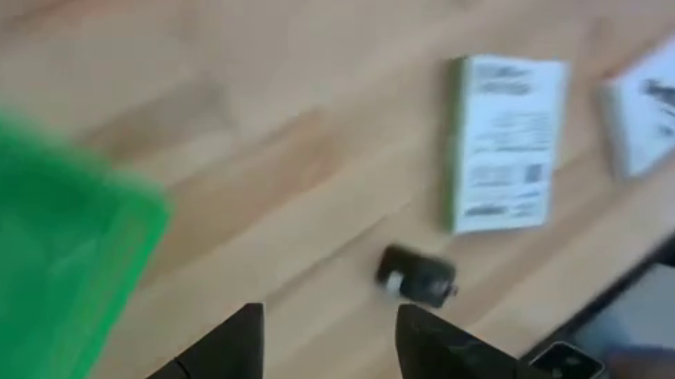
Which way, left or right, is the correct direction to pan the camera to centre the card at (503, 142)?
Right.

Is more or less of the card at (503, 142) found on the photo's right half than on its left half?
More.

